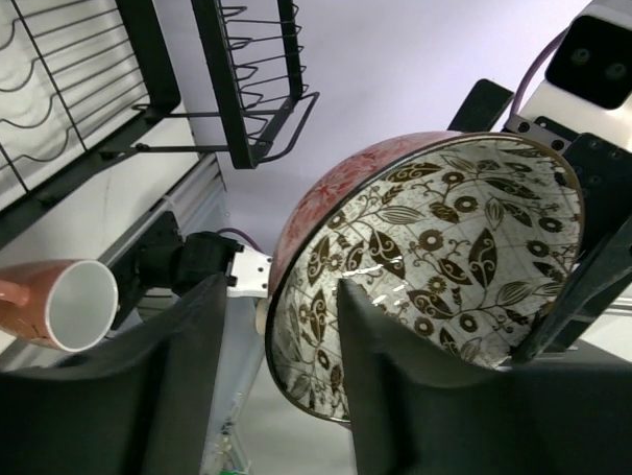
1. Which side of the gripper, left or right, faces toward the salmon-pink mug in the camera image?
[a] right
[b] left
[b] left
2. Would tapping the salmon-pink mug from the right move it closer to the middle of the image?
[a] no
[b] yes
[a] no
